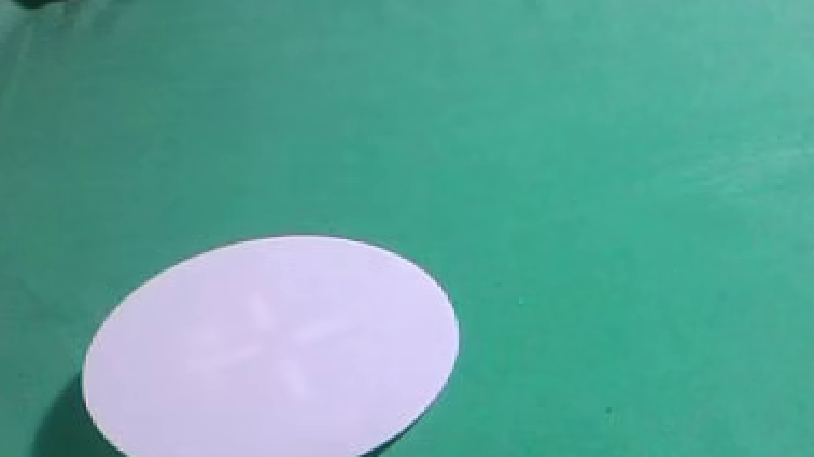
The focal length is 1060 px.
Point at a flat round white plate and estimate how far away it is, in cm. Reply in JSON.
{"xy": [272, 358], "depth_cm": 34.3}
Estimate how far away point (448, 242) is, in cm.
39.2
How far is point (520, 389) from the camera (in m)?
0.327
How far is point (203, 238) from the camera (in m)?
0.417
